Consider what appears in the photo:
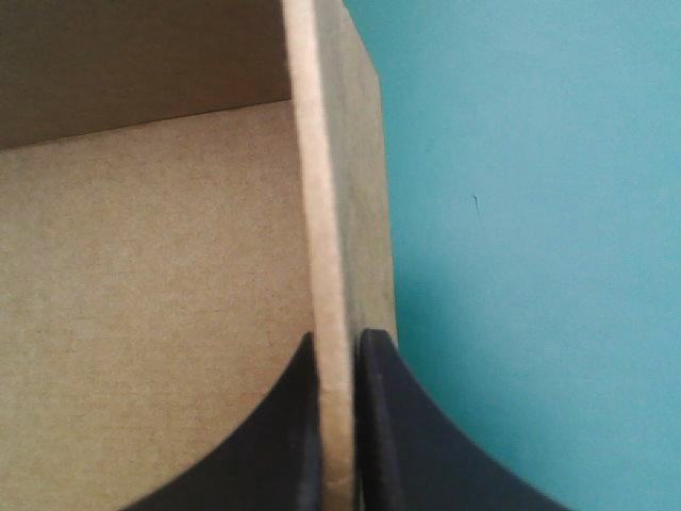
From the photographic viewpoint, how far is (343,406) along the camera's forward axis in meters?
0.091

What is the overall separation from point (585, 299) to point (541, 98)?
132mm

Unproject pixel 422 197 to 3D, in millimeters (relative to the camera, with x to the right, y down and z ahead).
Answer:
(54, -22, 340)

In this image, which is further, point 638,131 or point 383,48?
point 383,48

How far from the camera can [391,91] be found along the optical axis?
0.372 m

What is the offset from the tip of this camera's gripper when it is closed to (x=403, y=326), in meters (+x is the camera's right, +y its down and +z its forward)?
(0.038, 0.026, 0.197)

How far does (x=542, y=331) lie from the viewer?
0.298 m

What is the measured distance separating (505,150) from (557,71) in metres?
0.063

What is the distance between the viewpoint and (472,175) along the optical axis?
33.7 centimetres

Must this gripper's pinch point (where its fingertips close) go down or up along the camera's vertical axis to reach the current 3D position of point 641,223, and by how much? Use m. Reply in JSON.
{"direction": "up", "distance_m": 0.037}

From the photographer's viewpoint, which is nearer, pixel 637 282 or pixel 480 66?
pixel 637 282

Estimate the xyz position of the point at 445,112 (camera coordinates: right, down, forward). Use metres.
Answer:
(0.071, -0.080, 0.356)

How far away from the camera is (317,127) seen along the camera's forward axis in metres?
0.086

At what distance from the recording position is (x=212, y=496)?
6.1 cm

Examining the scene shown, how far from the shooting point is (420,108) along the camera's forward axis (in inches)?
14.23

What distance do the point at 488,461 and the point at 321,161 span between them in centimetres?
5.1

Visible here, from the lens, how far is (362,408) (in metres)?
0.101

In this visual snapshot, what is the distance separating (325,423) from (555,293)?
248 millimetres

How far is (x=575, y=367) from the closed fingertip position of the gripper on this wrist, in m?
0.213

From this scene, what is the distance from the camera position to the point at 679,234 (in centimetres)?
29.5

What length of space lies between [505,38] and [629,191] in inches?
5.20

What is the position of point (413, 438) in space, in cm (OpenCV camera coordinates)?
(1.1, 3.0, 7.7)

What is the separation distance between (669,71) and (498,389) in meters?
0.220

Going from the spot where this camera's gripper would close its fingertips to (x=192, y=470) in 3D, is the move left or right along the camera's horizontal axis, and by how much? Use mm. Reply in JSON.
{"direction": "left", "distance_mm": 20}

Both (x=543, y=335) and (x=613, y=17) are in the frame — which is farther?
(x=613, y=17)
